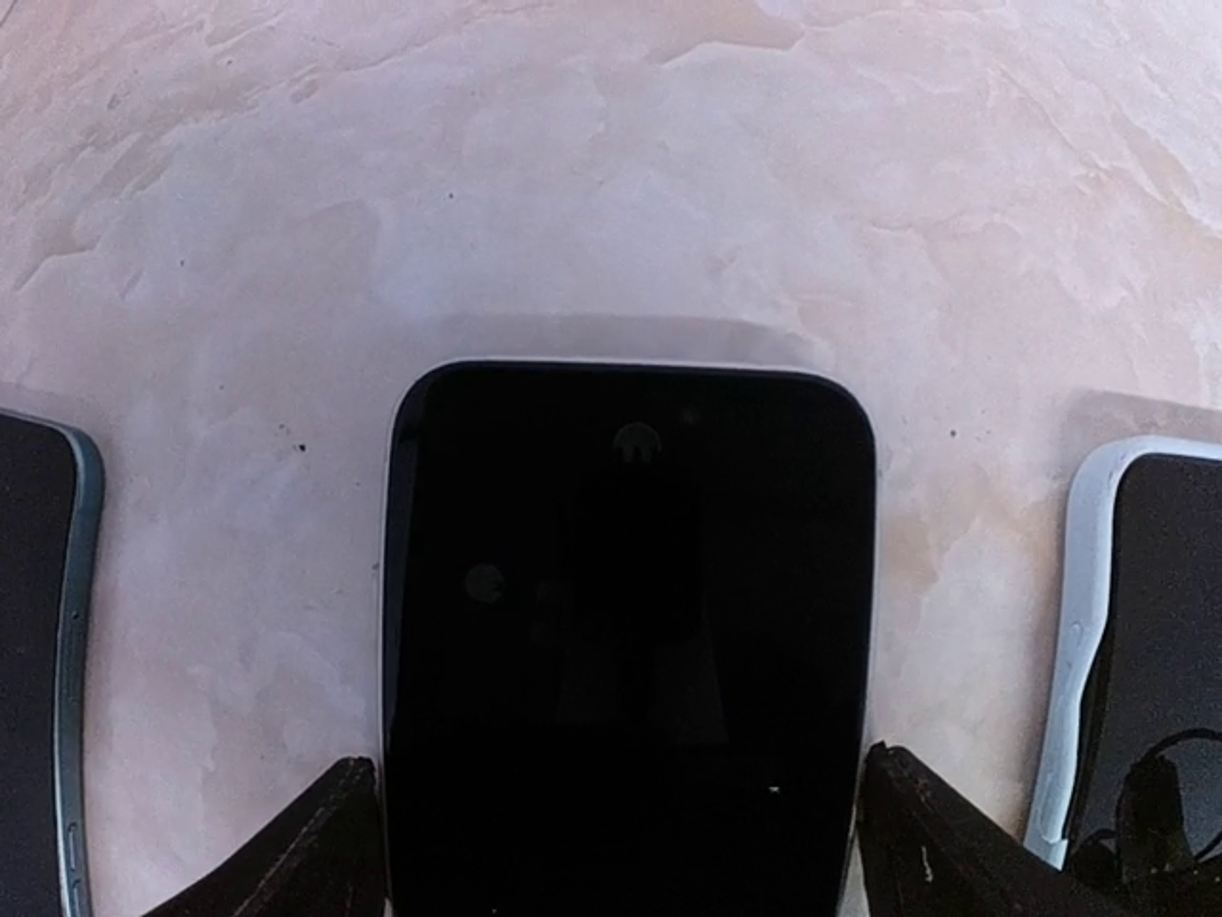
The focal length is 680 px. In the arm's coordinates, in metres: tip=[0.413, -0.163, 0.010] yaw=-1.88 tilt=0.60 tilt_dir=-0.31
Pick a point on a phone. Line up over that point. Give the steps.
Phone: pixel (631, 612)
Spot straight below the gripper: (621, 793)
Offset right in the image ≈ 0.001 m
Offset up in the image ≈ 0.029 m
Image right, in the arm's axes = (cos(yaw), sin(yaw)) = (cos(-1.88), sin(-1.88)) = (-0.304, -0.953)
Image up, in the arm's axes = (-sin(yaw), cos(yaw)) = (0.953, -0.304)
Move = offset right · image right + offset up · image up = 0.001 · (-0.304, -0.953) + 0.029 · (0.953, -0.304) = (0.027, -0.010) m
Goal = tip + move = (0.413, -0.163) + (0.027, -0.010) = (0.440, -0.173) m
Length of the move = √(0.027² + (-0.010)²) = 0.029 m
Lined up already (within 0.02 m)? 0.029 ≥ 0.02, so no
